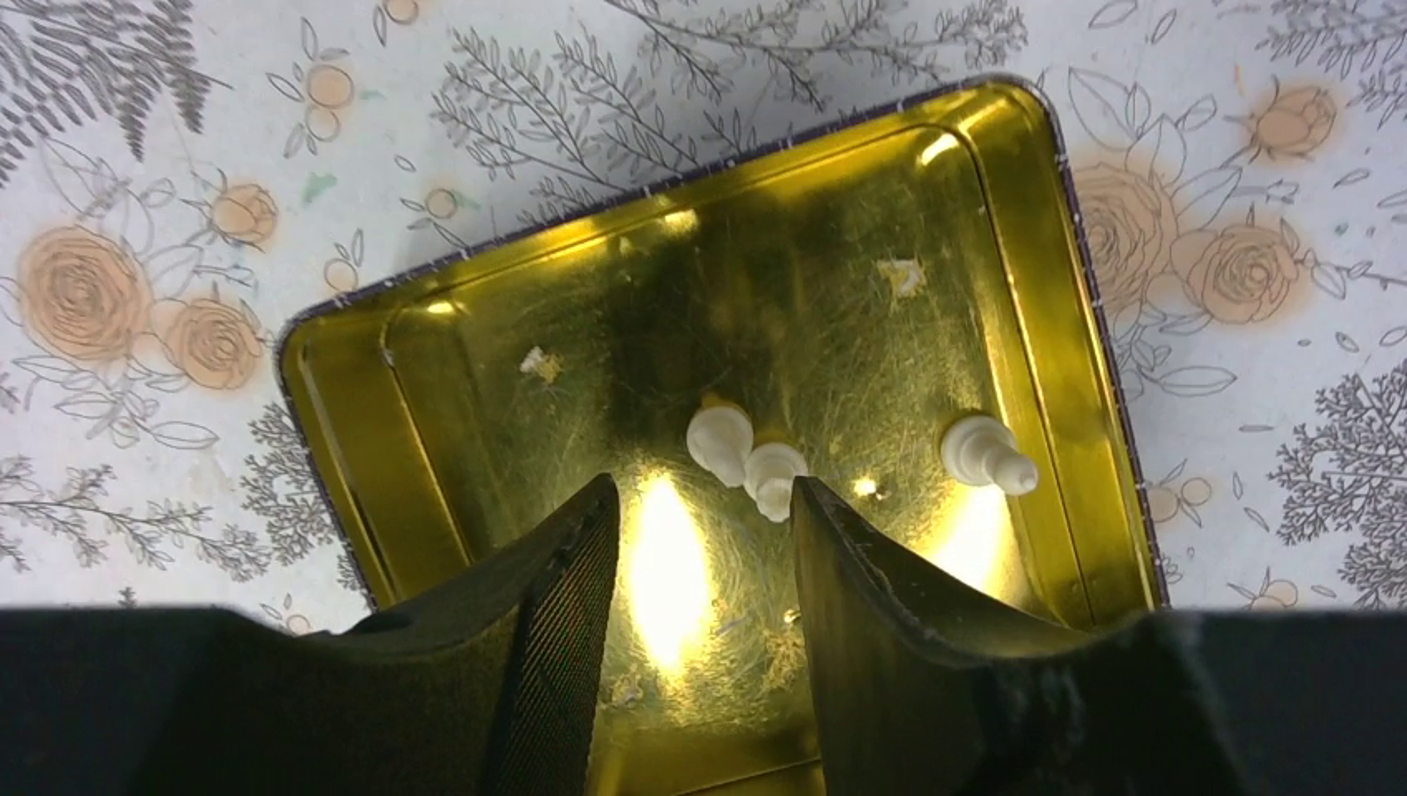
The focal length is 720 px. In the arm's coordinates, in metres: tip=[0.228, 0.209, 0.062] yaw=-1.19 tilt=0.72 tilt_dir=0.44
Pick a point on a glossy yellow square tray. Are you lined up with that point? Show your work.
Glossy yellow square tray: pixel (837, 286)
Where the gripper would land if lowered vertically: (717, 451)
Gap right in the image ≈ 0.031 m
Gap up in the image ≈ 0.043 m
Image right, in the arm's axes = (cos(yaw), sin(yaw)) = (cos(-1.19), sin(-1.19)) = (0.372, -0.928)
Image up, in the arm's axes = (-sin(yaw), cos(yaw)) = (0.928, 0.372)
Move = gap right × image right + gap up × image up = 0.031 × (0.372, -0.928) + 0.043 × (0.928, 0.372) = (0.051, -0.013) m
Target = tip + move = (0.228, 0.209) + (0.051, -0.013) = (0.279, 0.196) m
Length of the move = √(0.051² + (-0.013)²) = 0.053 m
Lined up (within 0.02 m)? 0.053 ≥ 0.02, so no
